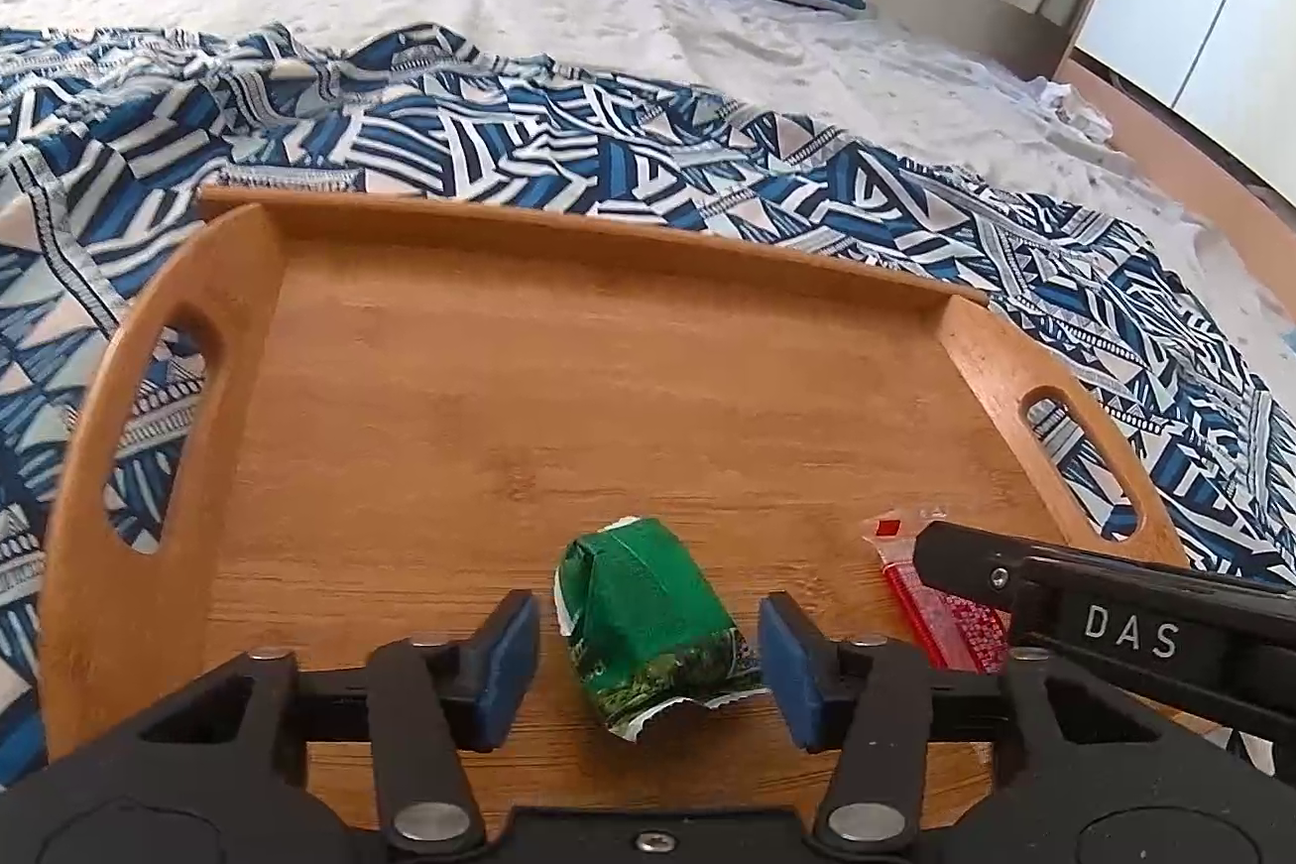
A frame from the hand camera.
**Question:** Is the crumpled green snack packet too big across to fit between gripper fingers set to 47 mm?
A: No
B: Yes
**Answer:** A

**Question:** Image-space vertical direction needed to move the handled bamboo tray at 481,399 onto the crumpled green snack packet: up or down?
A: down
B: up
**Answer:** A

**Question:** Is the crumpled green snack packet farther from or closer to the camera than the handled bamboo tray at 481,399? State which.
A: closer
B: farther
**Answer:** A

